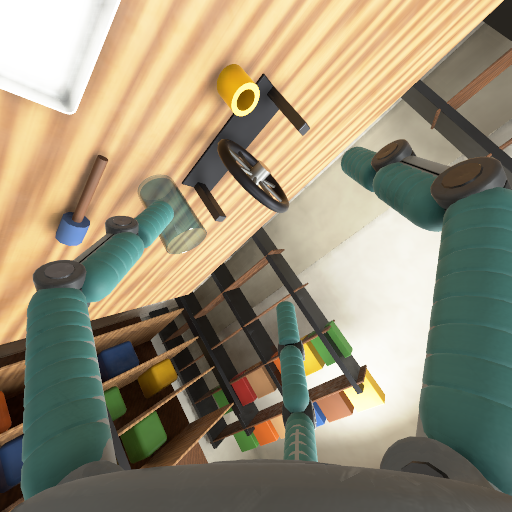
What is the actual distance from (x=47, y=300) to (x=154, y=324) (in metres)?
3.067

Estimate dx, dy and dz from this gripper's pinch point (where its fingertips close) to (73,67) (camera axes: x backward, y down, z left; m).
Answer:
(-0.113, -0.211, 0.225)

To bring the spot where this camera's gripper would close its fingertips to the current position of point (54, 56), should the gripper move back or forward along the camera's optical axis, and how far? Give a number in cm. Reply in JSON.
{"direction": "forward", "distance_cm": 9.7}

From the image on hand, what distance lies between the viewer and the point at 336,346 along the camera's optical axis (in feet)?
7.932

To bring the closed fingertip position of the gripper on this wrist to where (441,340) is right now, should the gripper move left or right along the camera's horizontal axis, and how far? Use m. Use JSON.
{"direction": "right", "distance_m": 0.029}

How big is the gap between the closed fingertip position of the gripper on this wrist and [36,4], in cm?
32.5

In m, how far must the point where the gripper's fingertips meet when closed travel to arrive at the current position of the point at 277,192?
0.422

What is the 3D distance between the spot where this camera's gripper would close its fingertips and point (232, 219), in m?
0.708

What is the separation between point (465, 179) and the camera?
0.060 meters

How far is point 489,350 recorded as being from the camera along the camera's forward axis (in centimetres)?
3.9

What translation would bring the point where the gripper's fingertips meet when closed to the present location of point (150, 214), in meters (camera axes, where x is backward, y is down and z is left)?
(0.032, -0.010, 0.067)

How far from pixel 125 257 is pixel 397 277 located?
3070mm

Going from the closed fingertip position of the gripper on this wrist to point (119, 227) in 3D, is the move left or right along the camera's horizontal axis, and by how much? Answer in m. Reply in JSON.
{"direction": "left", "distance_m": 0.073}

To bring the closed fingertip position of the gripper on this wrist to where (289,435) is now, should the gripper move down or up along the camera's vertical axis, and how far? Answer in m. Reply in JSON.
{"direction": "down", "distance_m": 0.105}

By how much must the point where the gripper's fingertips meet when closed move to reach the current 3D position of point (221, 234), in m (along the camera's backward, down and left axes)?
(-0.748, -0.070, 0.142)

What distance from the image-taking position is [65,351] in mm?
63

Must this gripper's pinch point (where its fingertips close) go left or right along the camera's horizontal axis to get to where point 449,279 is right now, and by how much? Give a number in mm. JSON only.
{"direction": "right", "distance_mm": 35}

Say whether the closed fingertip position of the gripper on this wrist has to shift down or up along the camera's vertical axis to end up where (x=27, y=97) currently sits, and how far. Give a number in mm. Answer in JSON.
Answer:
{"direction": "up", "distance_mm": 162}

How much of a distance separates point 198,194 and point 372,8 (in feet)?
1.640

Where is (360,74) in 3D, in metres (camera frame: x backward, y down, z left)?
(-0.581, -0.452, -0.260)
